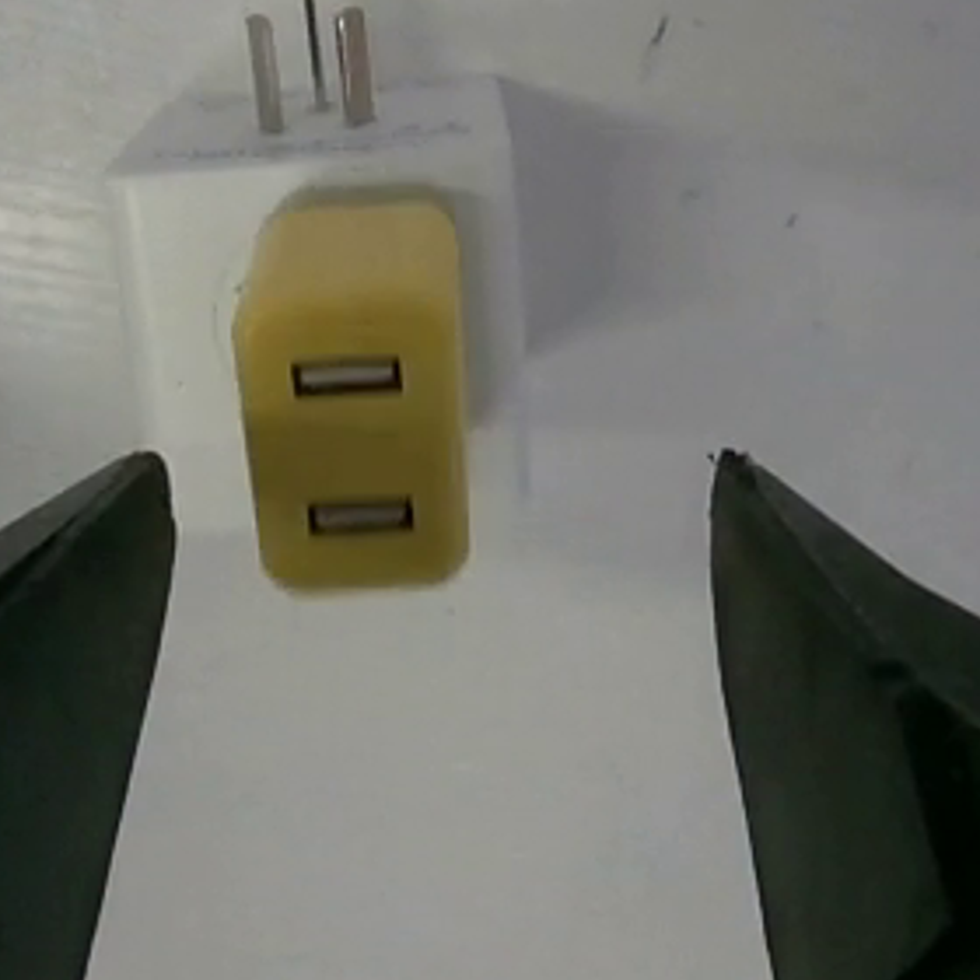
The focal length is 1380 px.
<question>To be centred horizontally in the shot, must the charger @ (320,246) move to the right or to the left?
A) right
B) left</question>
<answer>A</answer>
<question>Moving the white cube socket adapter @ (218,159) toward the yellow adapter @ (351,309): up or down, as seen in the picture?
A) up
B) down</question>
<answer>B</answer>
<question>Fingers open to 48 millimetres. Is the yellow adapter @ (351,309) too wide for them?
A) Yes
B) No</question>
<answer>B</answer>
